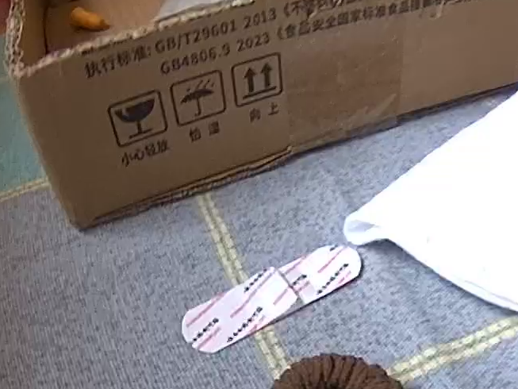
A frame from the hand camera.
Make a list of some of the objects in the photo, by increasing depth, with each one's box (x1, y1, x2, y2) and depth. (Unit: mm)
1. white adhesive bandage: [182, 245, 362, 353], 207 mm
2. small orange object: [69, 6, 109, 31], 320 mm

